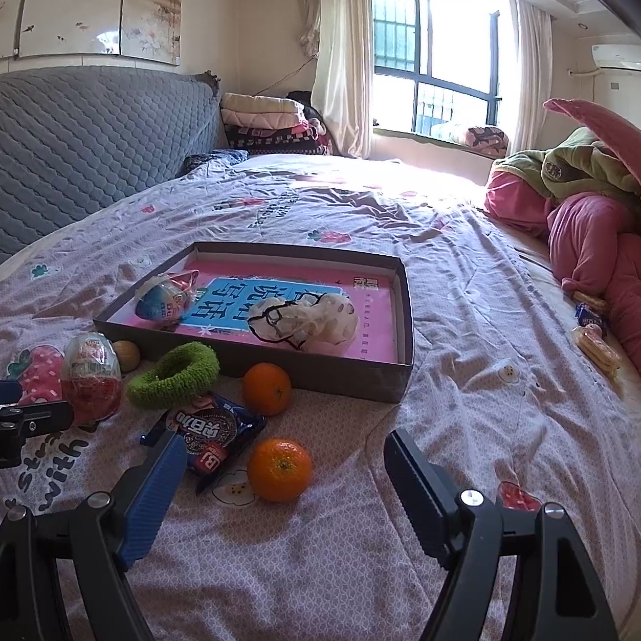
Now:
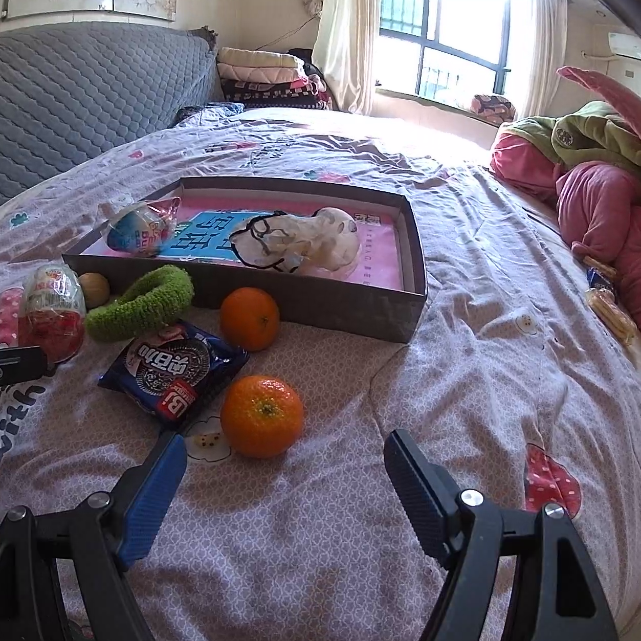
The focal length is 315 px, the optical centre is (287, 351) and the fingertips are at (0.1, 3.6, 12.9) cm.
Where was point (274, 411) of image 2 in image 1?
[290, 467]
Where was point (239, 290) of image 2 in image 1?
[257, 365]
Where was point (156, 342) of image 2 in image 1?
[190, 410]
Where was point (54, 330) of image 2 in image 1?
[97, 394]
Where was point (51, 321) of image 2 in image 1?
[94, 386]
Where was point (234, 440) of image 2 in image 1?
[257, 488]
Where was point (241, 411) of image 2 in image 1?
[264, 467]
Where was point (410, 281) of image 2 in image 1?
[401, 349]
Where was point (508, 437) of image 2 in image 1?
[481, 479]
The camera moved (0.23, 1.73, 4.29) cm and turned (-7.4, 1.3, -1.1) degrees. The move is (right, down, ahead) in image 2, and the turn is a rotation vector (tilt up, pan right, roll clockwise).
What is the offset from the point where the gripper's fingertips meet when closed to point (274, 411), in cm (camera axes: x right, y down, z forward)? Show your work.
Match in image 1: (290, 467)
Lens distortion: too large to triangulate
Estimated depth ≈ 14.0 cm
Right of the camera = (x − centre x) × depth / focal length = (274 − 287) × 14.0 / 315 = -0.6 cm
Down from the camera = (y − centre y) × depth / focal length = (411 − 351) × 14.0 / 315 = 2.7 cm
Offset = (right, down, depth) − fingertips = (-0.6, 2.7, 14.0) − (0.1, 3.6, 12.9) = (-0.7, -0.9, 1.1) cm
Would the fingertips close on that exact spot? maybe
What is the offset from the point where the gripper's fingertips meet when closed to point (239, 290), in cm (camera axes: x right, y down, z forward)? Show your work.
Match in image 1: (257, 365)
Lens distortion: small
Without the rotation = (257, 365) rotated by (7.4, -1.3, 1.1) degrees = (250, 324)
Shift in y = 324 − 290 = 34 px
Pixels from centre = 324 − 351 = -27 px
Depth = (focal length × move down − pixels from centre × move ahead) / shift = (315 × 1.73 − (-27) × 4.29) / 34 = (544.95 − (-115.83)) / 34 = 660.78 / 34 = 19.4 cm
Right of the camera = (x − centre x) × depth / focal length = (239 − 287) × 19.4 / 315 = -3.0 cm
Down from the camera = (y − centre y) × depth / focal length = (290 − 351) × 19.4 / 315 = -3.8 cm
Offset = (right, down, depth) − fingertips = (-3.0, -3.8, 19.4) − (0.1, 3.6, 12.9) = (-3.1, -7.4, 6.5) cm
Would the fingertips close on that exact spot? no
